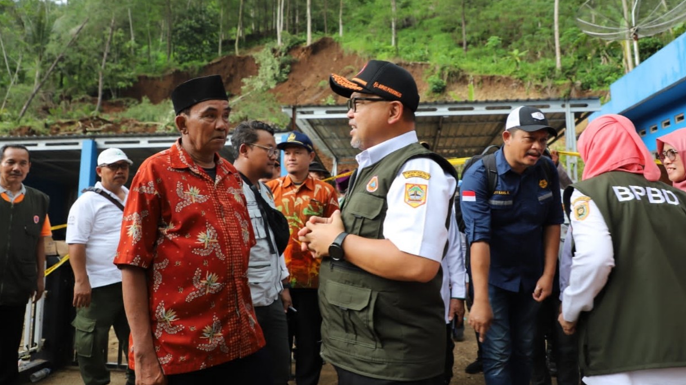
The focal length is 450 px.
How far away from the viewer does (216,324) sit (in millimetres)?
1918

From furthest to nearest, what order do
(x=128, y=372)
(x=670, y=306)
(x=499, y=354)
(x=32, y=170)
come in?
1. (x=32, y=170)
2. (x=128, y=372)
3. (x=499, y=354)
4. (x=670, y=306)

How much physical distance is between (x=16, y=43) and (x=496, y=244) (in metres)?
41.9

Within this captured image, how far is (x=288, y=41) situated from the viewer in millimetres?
35272

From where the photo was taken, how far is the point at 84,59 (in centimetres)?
3319

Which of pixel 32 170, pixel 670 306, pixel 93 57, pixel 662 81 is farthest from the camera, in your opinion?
pixel 93 57

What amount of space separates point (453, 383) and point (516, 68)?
2615cm

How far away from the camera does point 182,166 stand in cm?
201

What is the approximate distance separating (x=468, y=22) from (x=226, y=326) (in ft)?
124

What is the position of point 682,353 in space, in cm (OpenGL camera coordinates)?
(129, -61, -170)

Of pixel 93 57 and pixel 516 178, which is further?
pixel 93 57

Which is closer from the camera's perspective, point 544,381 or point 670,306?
point 670,306

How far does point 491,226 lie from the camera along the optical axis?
9.58 ft

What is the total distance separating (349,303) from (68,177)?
21.9 m

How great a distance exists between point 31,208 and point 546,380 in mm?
4478

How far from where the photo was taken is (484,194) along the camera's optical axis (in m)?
2.91

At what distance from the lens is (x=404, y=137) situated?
1841 millimetres

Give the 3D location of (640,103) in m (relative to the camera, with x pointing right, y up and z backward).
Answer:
(7.48, 2.23, -11.31)

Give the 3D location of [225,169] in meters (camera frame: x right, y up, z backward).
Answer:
(-0.58, 0.11, -2.26)

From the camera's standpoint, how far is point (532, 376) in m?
3.60

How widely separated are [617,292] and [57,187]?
77.6 ft

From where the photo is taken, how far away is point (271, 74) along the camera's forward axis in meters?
32.9

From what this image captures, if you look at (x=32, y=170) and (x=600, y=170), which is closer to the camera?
(x=600, y=170)
